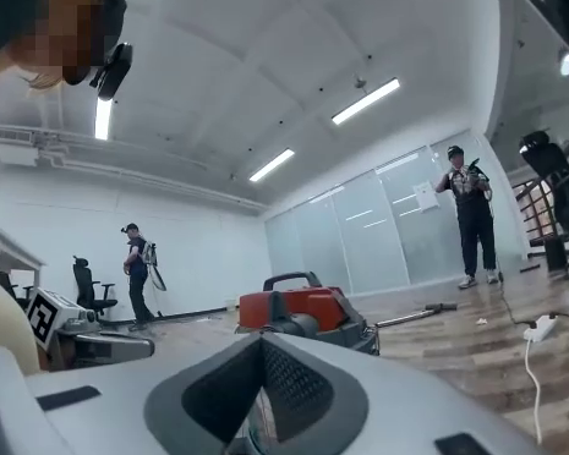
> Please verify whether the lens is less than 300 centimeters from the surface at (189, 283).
No
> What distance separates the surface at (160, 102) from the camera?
276 centimeters
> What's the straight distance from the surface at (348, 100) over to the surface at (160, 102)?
372 centimeters
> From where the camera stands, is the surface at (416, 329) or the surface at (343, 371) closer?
The surface at (343, 371)
